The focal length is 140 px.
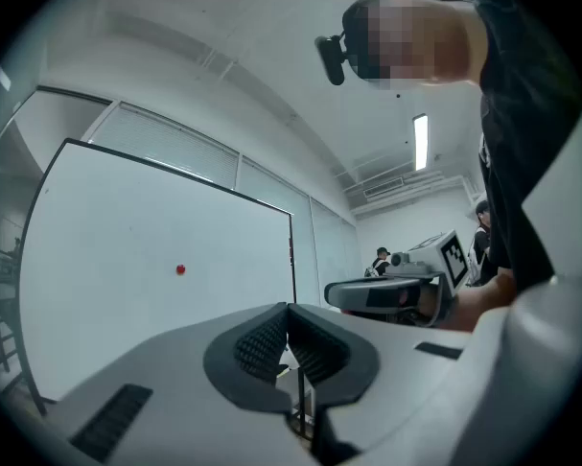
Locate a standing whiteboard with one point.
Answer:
(152,274)

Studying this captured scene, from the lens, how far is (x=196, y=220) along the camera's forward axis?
1.670 ft

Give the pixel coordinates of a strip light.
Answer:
(420, 142)

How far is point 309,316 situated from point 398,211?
14.827 ft

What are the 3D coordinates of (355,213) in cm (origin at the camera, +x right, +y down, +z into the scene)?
(185.3, -56.5, 396.3)

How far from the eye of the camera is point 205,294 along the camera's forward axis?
470 millimetres

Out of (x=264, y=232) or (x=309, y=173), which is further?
(x=309, y=173)

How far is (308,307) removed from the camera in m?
0.099

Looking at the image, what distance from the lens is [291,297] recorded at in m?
0.796

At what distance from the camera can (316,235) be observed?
6.700 feet

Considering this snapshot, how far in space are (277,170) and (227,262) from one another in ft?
4.605

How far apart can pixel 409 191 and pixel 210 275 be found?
4.174 m

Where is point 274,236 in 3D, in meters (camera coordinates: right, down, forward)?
(-0.093, 0.019, 0.822)

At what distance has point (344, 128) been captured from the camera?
2.098 meters

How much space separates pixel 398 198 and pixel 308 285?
3324 mm

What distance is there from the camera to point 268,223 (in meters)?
0.810

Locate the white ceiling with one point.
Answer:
(295, 73)

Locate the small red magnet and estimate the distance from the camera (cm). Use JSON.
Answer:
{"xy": [179, 268], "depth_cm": 42.3}

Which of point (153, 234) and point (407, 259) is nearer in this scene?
point (407, 259)

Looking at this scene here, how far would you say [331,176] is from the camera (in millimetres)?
3267

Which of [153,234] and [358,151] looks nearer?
[153,234]
